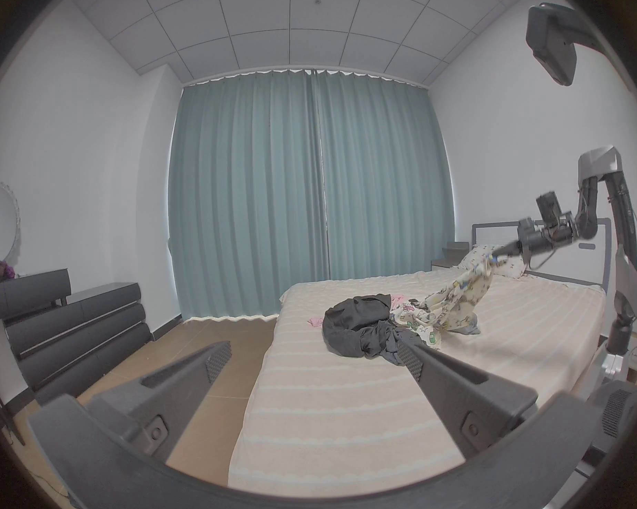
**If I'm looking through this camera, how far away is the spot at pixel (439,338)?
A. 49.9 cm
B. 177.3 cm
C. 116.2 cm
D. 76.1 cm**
A

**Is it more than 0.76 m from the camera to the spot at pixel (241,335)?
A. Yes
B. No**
A

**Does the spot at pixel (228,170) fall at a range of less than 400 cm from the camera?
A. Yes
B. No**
A

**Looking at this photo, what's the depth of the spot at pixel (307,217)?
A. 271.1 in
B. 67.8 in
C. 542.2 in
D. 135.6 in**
B

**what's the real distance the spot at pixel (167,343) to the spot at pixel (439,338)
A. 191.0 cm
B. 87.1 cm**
A

